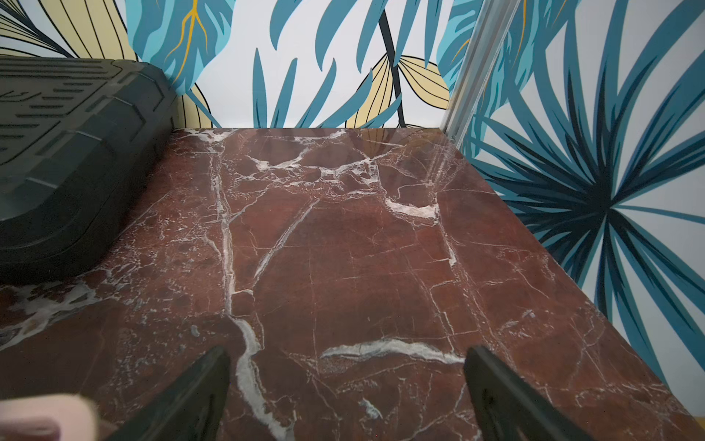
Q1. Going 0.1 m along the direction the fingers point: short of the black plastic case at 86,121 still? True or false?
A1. True.

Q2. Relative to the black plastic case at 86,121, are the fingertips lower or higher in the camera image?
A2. Lower.

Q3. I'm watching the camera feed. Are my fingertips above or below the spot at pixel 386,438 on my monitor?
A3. Above.

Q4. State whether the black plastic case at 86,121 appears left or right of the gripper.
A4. Left.

